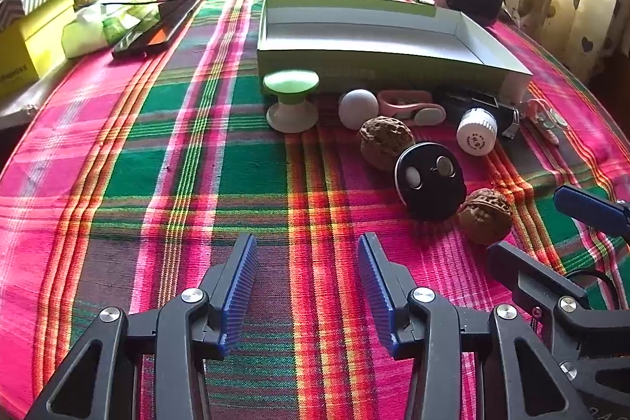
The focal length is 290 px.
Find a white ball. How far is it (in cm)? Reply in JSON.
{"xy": [359, 106], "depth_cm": 16.7}
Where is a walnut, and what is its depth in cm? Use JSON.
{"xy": [385, 137], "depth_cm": 14.4}
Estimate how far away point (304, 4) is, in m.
0.276
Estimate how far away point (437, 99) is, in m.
0.189
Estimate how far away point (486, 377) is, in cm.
4.9
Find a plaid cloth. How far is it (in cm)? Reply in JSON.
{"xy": [132, 183], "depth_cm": 14.9}
